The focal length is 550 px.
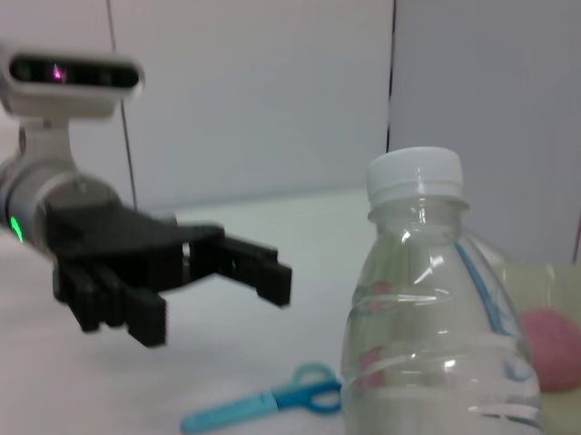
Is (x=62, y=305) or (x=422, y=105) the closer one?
(x=62, y=305)

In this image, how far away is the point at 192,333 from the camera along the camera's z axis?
507 mm

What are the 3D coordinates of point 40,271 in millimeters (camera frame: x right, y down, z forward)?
(-293, 60, 636)

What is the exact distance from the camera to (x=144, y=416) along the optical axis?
404mm

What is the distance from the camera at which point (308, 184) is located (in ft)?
2.872

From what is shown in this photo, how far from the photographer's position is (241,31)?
0.764m

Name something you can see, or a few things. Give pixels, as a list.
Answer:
- bottle [436,344]

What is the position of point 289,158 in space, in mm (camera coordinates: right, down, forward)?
(-12, -95, 851)

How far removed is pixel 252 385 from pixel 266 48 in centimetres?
51.0

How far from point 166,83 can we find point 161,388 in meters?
0.466

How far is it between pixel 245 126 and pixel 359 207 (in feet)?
0.683

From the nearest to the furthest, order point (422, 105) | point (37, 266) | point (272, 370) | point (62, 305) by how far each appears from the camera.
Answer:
point (272, 370) → point (62, 305) → point (37, 266) → point (422, 105)

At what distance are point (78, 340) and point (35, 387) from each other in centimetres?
6.7

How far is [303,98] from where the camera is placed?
0.822 meters

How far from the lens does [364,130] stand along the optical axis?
2.843ft

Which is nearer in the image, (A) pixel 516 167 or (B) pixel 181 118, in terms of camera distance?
(A) pixel 516 167

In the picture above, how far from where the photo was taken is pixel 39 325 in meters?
0.525

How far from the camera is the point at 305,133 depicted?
0.843 meters
